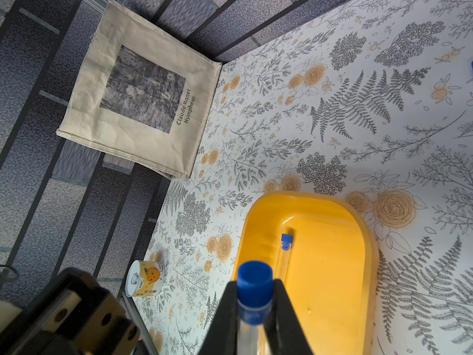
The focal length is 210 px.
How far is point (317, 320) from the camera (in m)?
0.252
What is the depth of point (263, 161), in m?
0.406
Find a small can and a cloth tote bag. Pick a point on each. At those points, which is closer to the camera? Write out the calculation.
Small can: at (144, 277), depth ≈ 49.3 cm
Cloth tote bag: at (141, 93), depth ≈ 55.4 cm
Depths: 49.3 < 55.4
Closer: small can
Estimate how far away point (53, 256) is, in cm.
55.7
